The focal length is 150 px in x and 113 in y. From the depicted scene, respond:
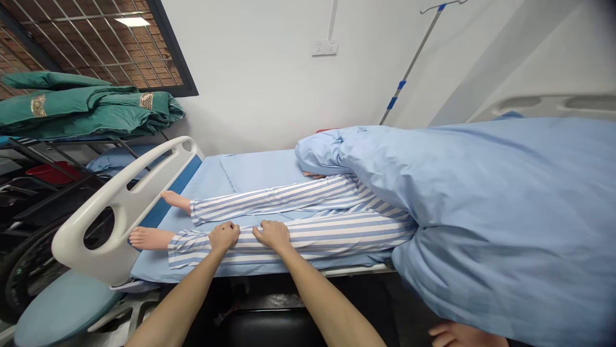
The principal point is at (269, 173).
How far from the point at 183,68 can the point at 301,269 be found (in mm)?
1604

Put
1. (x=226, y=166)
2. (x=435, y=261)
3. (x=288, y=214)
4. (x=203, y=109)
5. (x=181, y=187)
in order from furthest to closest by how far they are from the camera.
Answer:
(x=203, y=109) → (x=226, y=166) → (x=181, y=187) → (x=288, y=214) → (x=435, y=261)

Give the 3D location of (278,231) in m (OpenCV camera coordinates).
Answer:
(0.025, 0.222, 0.432)

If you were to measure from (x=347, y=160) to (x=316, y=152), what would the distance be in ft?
0.514

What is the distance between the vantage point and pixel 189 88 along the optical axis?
3.756 ft

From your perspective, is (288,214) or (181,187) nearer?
(288,214)

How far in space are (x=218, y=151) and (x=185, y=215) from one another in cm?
106.6

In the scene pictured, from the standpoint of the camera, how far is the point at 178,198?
58.9 cm

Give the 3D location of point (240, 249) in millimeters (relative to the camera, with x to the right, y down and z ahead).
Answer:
(-90, 309, 458)

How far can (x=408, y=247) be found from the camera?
1.294 feet

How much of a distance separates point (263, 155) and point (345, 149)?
59.4 centimetres

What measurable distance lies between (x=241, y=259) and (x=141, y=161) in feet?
1.957

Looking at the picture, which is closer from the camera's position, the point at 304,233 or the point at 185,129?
the point at 304,233

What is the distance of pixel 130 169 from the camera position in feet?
1.720

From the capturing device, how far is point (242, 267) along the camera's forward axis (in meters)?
0.458

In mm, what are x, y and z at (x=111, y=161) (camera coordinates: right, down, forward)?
(-1374, -127, 1295)

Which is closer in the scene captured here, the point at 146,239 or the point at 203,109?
the point at 146,239

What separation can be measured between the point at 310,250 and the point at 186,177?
0.802 metres

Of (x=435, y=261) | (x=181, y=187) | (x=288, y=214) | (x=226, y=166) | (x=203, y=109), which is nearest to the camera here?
(x=435, y=261)

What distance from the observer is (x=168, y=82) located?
193.3 cm

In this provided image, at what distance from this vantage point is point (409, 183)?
366mm

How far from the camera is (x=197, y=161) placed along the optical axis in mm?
1020

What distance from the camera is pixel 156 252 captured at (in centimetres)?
50.0
